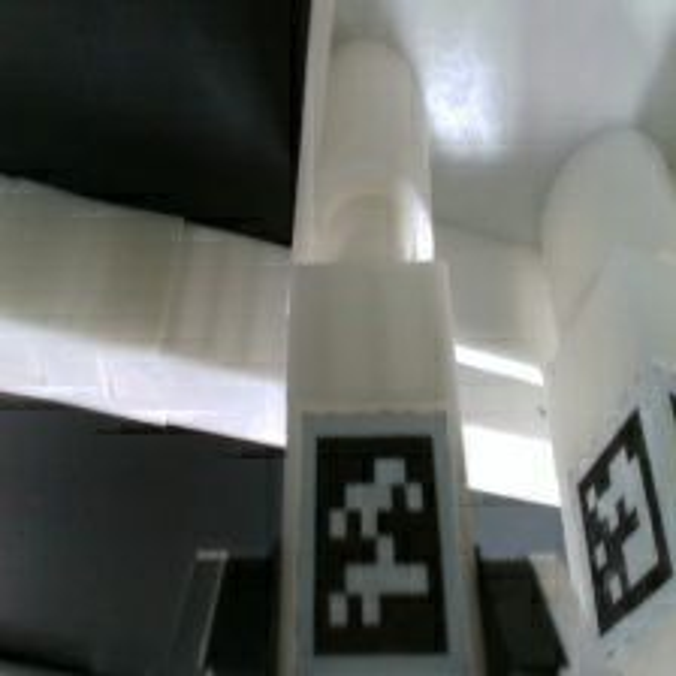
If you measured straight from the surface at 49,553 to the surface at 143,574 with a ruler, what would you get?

They're about 4.9 centimetres apart.

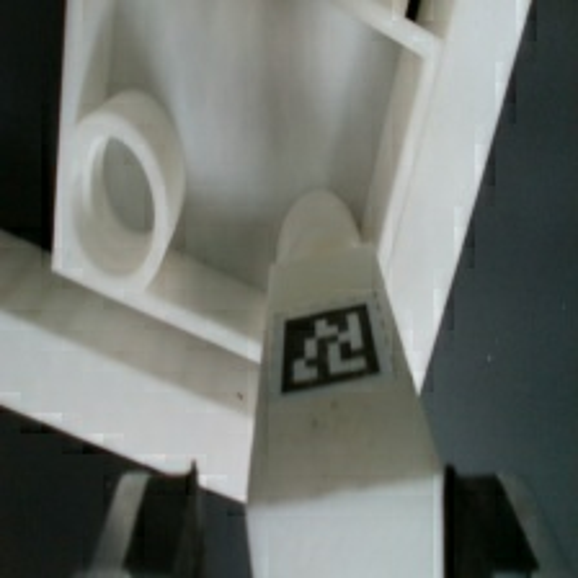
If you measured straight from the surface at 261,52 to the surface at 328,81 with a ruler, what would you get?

They're about 2.5 centimetres apart.

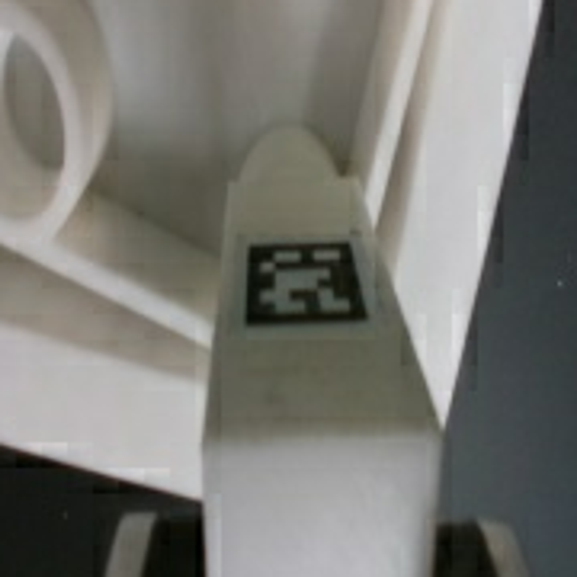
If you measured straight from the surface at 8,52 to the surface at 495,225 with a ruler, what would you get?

They're about 14.5 centimetres apart.

